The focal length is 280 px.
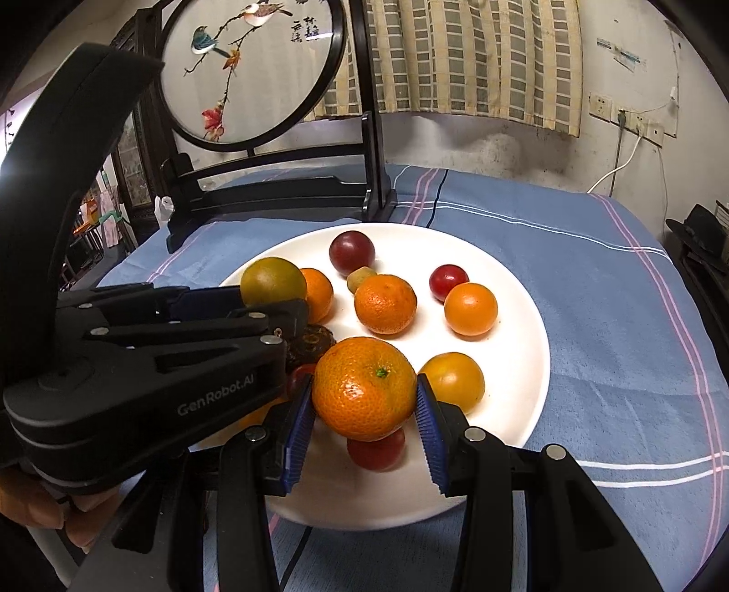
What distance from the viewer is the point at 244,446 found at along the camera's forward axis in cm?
6.7

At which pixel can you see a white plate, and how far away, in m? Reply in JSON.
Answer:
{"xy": [520, 364], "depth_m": 0.158}

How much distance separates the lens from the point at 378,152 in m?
0.277

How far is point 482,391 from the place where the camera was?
0.139 meters

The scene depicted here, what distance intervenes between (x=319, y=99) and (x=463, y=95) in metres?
0.622

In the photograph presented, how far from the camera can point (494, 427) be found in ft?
0.439

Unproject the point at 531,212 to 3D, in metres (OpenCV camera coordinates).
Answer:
(0.242, -0.142, 0.342)

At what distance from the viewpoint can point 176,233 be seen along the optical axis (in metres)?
0.384

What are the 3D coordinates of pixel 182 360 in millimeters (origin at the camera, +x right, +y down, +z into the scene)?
(-46, 13, 58)

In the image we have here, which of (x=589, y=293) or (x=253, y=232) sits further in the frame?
(x=253, y=232)

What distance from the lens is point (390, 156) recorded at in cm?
90.9

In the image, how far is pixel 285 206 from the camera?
0.357 m

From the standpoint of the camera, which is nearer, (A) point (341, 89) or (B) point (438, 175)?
(B) point (438, 175)

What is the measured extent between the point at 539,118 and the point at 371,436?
0.883 metres

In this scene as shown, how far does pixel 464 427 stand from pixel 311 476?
9.7 cm

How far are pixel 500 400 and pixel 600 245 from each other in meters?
0.299

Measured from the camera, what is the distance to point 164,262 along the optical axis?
0.346 m

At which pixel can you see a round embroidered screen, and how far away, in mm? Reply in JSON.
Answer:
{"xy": [274, 182], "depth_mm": 341}

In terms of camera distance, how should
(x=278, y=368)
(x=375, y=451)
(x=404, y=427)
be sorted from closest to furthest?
(x=278, y=368) → (x=375, y=451) → (x=404, y=427)

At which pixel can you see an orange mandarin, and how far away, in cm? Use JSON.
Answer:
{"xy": [365, 390], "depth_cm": 9.7}
